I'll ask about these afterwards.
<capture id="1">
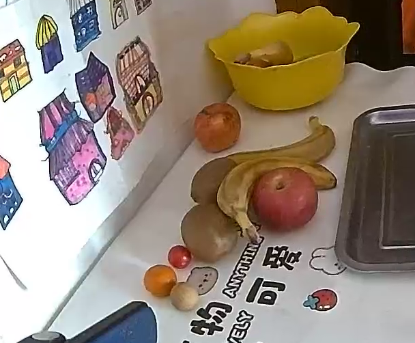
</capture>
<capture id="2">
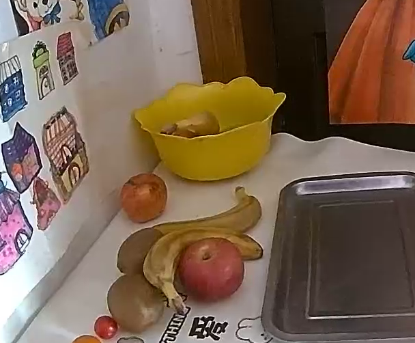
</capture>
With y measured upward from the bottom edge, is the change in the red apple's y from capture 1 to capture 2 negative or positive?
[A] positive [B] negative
[B] negative
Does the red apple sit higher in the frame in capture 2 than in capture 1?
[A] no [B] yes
[A] no
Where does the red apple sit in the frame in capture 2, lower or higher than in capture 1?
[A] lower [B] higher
[A] lower
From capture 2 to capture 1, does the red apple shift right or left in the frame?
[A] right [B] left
[A] right
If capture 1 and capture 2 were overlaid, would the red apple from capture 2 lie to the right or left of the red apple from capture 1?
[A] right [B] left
[B] left
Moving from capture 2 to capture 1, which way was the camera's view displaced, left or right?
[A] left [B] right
[A] left
